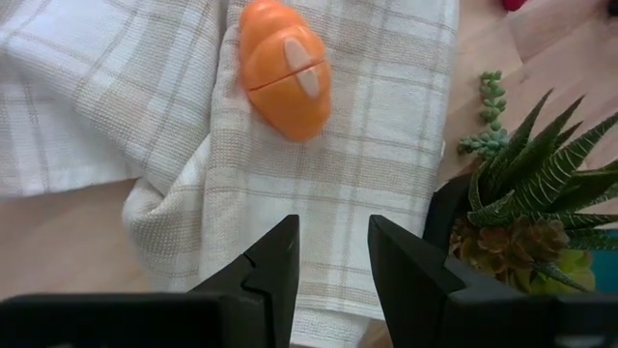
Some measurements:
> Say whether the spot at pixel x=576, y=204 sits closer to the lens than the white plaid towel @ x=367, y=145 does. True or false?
true
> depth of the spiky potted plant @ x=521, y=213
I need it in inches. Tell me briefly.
It's about 6.1in away.
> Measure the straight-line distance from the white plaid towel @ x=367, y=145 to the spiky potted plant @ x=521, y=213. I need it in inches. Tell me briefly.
Straight line: 3.5in.
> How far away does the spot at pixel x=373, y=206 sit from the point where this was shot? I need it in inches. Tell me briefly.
Maybe 7.6in.
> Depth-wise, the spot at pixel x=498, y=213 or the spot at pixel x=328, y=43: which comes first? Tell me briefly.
It's the spot at pixel x=498, y=213.
